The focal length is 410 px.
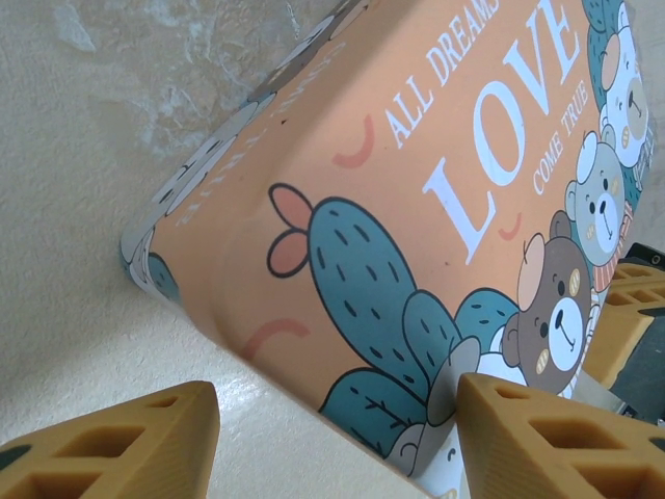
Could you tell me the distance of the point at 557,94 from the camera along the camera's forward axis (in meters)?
0.11

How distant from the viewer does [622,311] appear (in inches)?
6.37

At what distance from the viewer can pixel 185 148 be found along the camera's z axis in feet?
0.40

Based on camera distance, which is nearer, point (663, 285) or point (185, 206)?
point (185, 206)

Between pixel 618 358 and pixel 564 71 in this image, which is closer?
pixel 564 71

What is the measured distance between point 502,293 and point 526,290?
0.01m

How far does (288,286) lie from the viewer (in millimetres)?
64

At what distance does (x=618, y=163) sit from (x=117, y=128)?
17.0 cm

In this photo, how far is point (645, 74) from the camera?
387 millimetres

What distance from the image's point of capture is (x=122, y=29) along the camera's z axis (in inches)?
4.35

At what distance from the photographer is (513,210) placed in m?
0.10

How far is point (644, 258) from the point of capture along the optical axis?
21.3 centimetres

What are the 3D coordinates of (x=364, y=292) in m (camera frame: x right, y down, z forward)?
(0.006, 0.008, 0.073)

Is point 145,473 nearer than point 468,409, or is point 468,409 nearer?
point 145,473

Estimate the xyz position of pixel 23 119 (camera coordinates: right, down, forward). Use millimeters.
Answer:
(-75, -31, 99)

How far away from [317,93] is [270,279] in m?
0.04

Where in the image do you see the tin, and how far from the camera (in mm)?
[416,208], 80 mm
